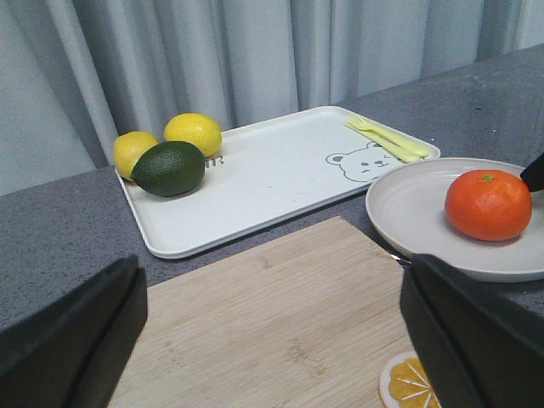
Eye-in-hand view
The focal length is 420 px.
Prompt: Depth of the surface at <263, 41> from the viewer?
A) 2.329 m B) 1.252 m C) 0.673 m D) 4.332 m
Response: C

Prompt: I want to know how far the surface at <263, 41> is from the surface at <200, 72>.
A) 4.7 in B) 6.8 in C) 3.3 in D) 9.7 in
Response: A

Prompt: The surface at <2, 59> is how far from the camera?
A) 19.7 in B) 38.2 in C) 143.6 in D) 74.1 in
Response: A

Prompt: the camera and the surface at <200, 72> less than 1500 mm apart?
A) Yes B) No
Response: A

